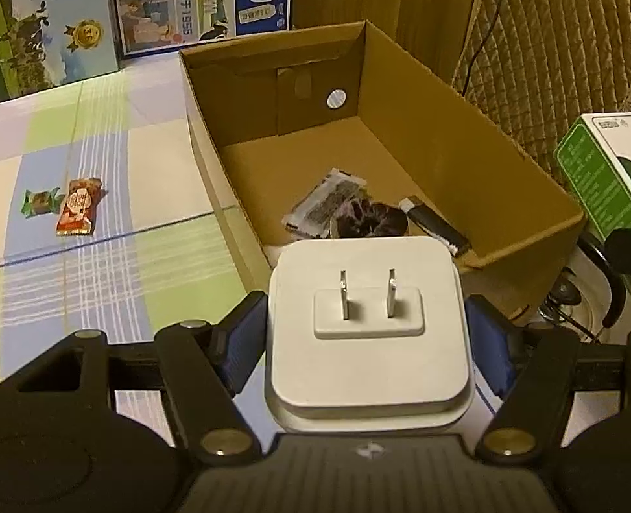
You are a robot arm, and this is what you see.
**How far into the scene is the cardboard box @ [382, 137], counting from the camera? No need to be exact.**
535 millimeters

**How much depth separates the white charger @ [368, 333] from pixel [587, 131]? No need to be exact.**
58 millimeters

**What's the depth to pixel [617, 205]? No need to be exact.**
174 millimeters

**Camera distance of pixel [23, 34]? No need to be exact.**
524 millimeters

**i need the depth for pixel [357, 190]
No need to be exact.**
456 millimeters

